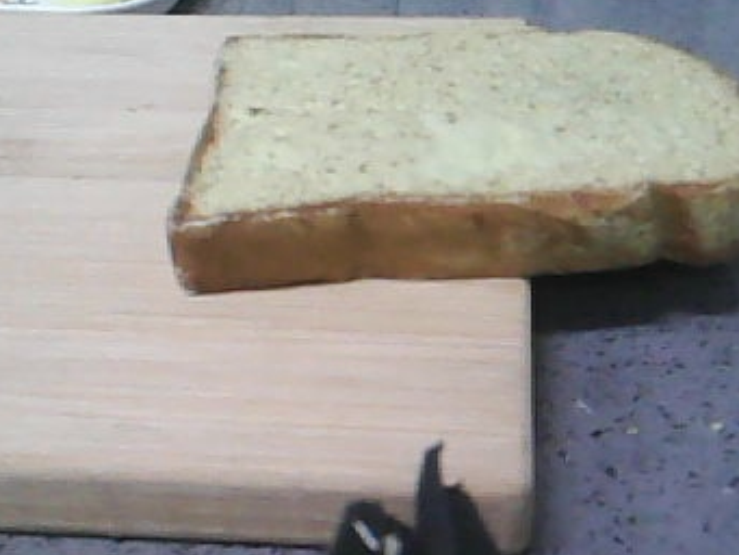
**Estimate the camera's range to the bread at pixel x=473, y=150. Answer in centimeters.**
It's 25.6cm away.

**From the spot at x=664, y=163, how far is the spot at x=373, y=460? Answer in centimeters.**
That's roughly 10.5cm.

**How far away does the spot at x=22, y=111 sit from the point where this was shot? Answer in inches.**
It's roughly 12.7in from the lens.

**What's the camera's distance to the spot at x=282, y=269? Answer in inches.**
The depth is 9.3in.

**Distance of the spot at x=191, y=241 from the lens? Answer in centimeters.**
22.8cm, roughly.

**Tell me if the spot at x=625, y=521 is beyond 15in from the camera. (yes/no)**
No

